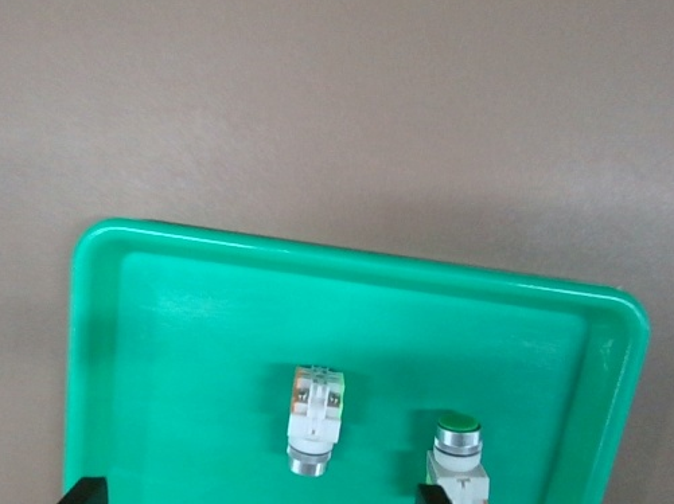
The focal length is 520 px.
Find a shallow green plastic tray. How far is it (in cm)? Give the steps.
Location: (197, 320)
Edge pixels: (68, 399), (607, 477)
Size in pixels = √((607 − 68)² + (477 − 399)²) = 545 px
True size ≈ 33.5 cm
Depth = focal length × true size / size in pixels = 520 × 33.5 / 545 = 32.0 cm
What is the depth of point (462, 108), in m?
0.298
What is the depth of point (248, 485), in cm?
35.7
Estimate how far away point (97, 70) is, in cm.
30.2
